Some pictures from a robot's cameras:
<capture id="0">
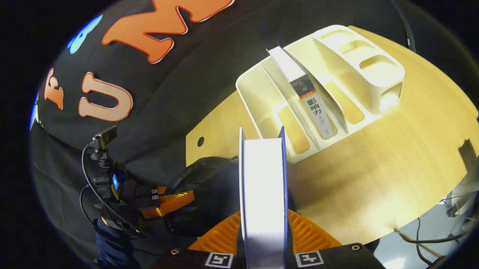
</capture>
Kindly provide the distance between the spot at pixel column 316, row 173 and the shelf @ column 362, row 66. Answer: approximately 31.0 centimetres
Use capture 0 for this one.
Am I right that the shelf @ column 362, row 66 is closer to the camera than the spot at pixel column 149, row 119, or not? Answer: yes
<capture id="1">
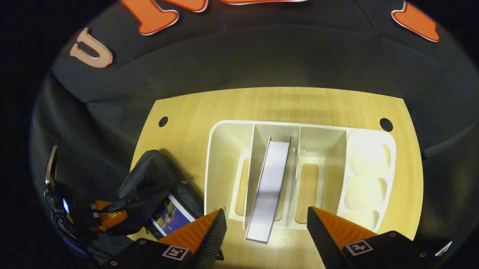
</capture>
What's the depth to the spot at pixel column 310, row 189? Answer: approximately 34.1 centimetres
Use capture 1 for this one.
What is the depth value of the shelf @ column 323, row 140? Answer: approximately 27.0 centimetres
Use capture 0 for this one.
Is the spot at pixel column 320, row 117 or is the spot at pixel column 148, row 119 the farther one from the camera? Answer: the spot at pixel column 148, row 119
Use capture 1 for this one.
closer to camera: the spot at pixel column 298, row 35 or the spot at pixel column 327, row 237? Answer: the spot at pixel column 327, row 237
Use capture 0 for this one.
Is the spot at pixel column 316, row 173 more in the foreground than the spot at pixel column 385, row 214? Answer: no
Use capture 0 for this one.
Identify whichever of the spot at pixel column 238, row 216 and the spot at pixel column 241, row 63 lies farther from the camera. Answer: the spot at pixel column 241, row 63
